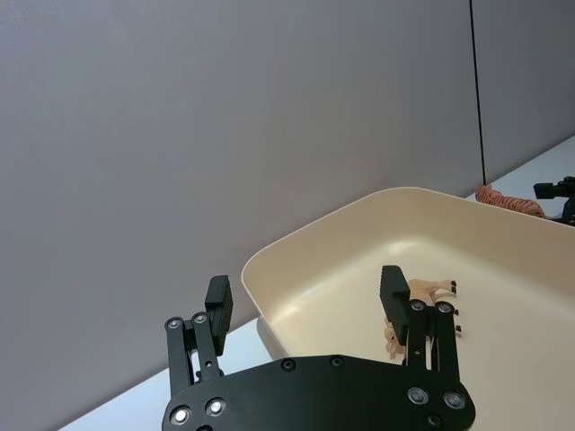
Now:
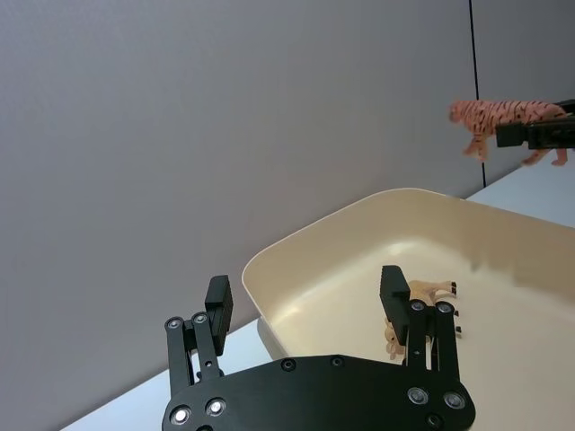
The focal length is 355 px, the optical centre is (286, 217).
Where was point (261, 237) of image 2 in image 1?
[261, 236]
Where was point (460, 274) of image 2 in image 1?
[460, 273]
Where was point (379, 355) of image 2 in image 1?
[379, 354]
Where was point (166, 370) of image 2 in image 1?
[166, 369]
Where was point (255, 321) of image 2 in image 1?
[255, 321]
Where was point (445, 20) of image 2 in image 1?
[445, 18]
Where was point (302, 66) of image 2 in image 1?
[301, 65]
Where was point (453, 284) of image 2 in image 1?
[453, 283]
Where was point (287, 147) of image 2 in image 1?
[287, 146]
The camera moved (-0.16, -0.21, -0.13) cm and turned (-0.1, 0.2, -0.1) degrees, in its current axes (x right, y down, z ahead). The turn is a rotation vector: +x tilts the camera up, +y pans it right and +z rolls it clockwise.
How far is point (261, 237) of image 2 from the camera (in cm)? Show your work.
Match in image 1: (261, 236)
Lens distortion: small
Corrected for the turn = (261, 236) rotated by (0.1, -0.2, 0.1) degrees = (260, 235)
Disparity in y = 235 - 237 = -2 px, too small to triangulate
Depth ≈ 40.3 cm
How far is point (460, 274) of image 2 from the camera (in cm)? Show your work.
Match in image 1: (460, 273)
Lens distortion: small
Corrected for the turn = (460, 273) rotated by (0.1, -0.2, 0.1) degrees = (458, 273)
Disparity in x = 458 - 460 = -2 px, too small to triangulate
Depth ≈ 38.7 cm
